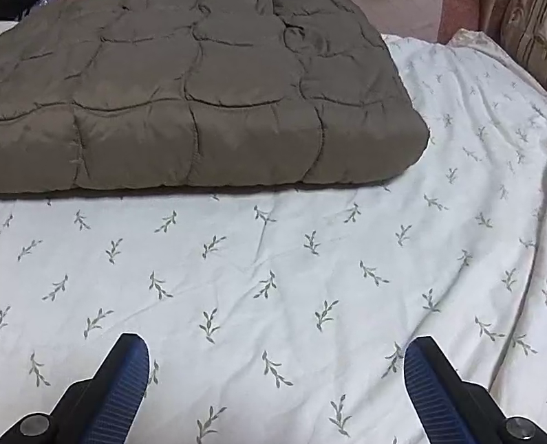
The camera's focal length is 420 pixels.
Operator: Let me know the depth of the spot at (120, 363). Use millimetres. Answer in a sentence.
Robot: It's about 98 millimetres away.
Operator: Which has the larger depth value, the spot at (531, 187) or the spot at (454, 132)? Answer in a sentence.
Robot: The farther one is the spot at (454, 132).
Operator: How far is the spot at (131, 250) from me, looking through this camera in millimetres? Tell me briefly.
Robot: Approximately 302 millimetres.
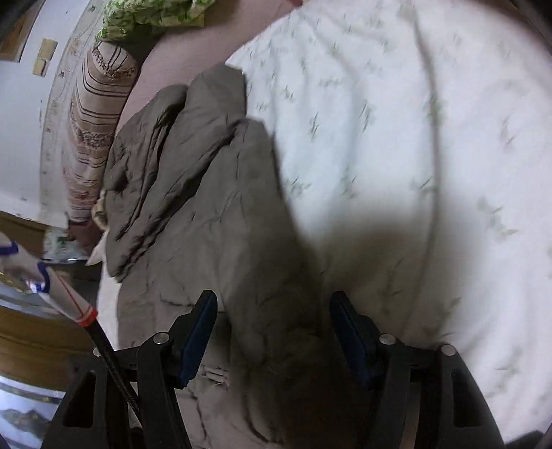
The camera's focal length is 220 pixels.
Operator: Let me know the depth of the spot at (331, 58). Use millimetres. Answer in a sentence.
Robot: It's about 174 millimetres away.
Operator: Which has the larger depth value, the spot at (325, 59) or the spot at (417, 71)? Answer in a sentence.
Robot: The farther one is the spot at (325, 59).
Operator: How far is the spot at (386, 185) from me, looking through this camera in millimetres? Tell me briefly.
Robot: Approximately 106 millimetres.
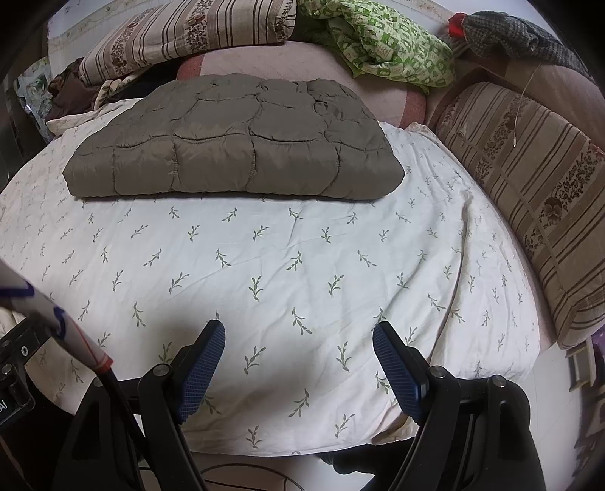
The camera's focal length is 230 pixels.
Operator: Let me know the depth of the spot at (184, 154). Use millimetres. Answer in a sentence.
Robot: It's about 221 millimetres away.
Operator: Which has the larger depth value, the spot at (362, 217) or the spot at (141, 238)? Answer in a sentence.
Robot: The farther one is the spot at (362, 217).
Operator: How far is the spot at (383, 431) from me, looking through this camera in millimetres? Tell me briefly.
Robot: Approximately 161 millimetres.
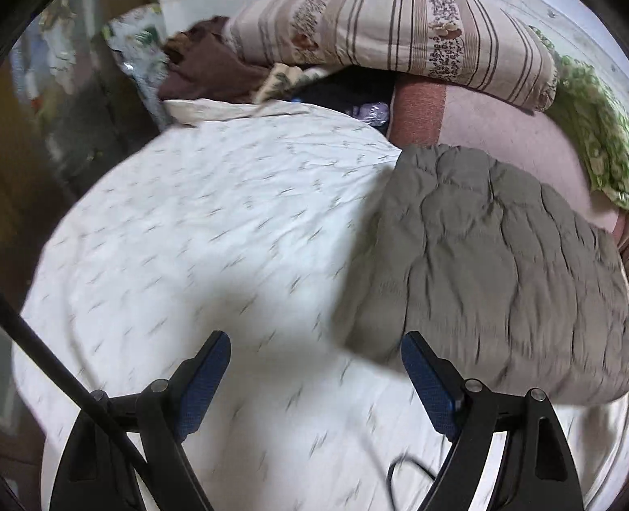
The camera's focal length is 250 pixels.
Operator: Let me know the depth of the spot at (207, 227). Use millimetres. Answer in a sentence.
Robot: It's about 306 millimetres away.
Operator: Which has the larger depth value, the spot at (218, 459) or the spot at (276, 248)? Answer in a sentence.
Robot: The farther one is the spot at (276, 248).
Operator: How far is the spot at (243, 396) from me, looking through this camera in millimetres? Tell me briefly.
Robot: Approximately 183 millimetres.
